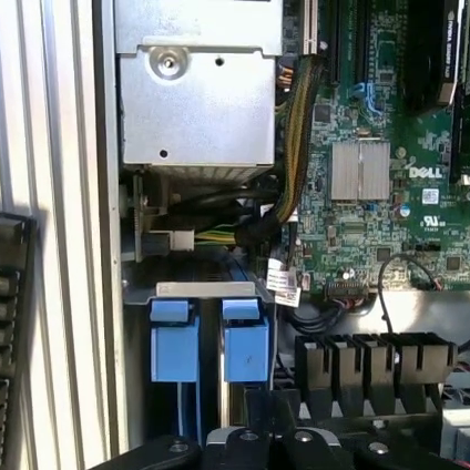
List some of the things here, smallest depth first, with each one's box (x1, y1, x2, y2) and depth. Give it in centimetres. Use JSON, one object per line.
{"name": "silver metal power supply", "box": [114, 0, 283, 185], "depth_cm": 17.6}
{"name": "blue plastic drive bracket", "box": [150, 300, 200, 382], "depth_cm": 20.0}
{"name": "blue plastic drive bracket", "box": [222, 299, 269, 382], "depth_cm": 20.2}
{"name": "silver heat sink", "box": [330, 141, 390, 202], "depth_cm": 32.4}

